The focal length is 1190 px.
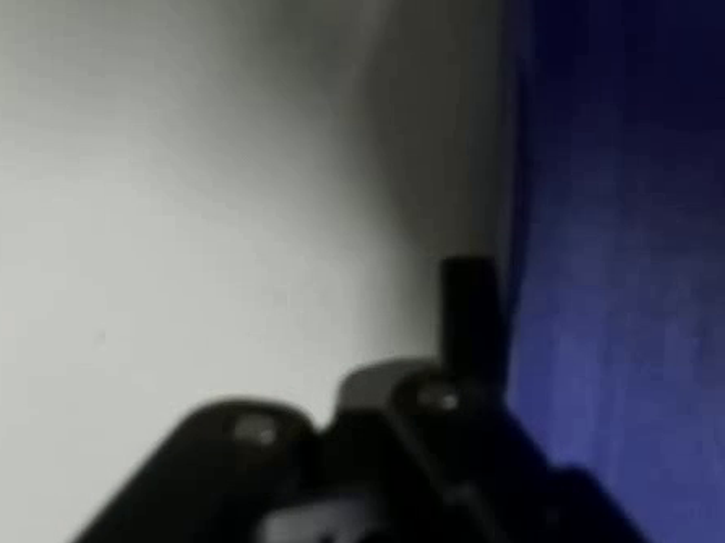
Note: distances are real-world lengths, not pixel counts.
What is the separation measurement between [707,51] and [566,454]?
2.19 inches

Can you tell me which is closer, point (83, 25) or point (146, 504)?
point (146, 504)

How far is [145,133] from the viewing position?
0.166 m

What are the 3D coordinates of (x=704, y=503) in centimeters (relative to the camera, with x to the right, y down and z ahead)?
(4.4, 3.0, 15.3)

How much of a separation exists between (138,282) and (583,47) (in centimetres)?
8.5

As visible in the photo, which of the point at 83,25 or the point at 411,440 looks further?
the point at 83,25

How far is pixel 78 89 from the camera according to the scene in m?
0.163

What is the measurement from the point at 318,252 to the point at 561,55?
0.063m

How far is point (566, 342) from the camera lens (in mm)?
142

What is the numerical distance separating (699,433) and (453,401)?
0.136 feet

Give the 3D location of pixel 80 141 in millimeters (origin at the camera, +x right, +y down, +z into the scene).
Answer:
(-39, -18, 168)

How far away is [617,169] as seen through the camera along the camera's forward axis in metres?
0.130

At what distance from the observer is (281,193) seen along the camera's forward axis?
0.561 feet

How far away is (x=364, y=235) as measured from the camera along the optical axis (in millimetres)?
175

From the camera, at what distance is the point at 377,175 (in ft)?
0.554

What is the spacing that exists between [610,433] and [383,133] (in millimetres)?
51

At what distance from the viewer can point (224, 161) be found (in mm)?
168

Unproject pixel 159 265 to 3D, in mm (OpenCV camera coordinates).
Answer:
(-30, -1, 179)

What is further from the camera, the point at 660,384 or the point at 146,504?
the point at 660,384

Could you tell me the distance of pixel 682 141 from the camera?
12.8cm
